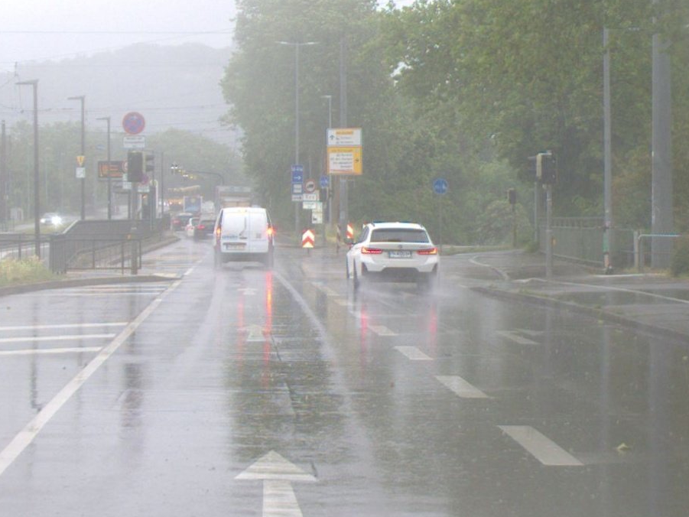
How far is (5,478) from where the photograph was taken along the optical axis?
15.0m

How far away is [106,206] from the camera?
7916 cm

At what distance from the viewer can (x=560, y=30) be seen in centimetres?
4835

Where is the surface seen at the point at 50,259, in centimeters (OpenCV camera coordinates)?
(-589, 2, 5228)

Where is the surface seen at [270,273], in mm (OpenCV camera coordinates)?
(-2161, 429, 76370)

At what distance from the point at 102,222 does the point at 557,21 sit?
3013cm

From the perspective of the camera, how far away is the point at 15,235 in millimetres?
59446

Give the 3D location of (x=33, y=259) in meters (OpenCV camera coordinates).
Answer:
(-6.13, 0.02, 51.47)

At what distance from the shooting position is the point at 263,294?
250ft

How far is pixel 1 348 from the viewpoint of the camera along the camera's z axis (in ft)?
91.8

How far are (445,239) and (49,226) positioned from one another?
10.1m

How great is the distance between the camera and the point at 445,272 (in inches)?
2154

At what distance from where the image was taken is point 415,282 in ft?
179

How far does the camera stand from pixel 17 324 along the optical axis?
33800 mm
